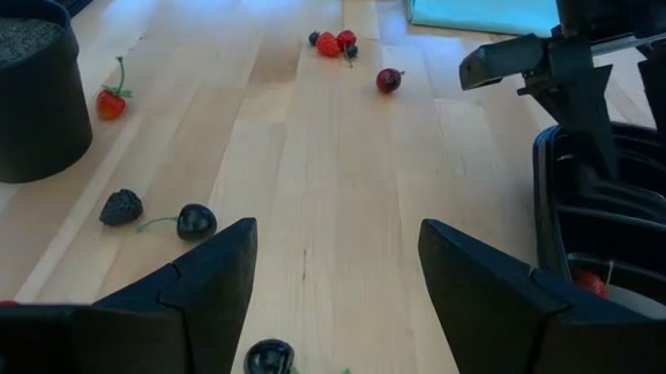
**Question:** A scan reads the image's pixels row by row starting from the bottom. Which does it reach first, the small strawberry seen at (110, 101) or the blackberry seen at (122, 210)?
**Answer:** the blackberry

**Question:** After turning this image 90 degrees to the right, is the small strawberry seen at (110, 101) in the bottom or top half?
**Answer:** top

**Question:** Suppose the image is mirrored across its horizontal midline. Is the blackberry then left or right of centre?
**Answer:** left

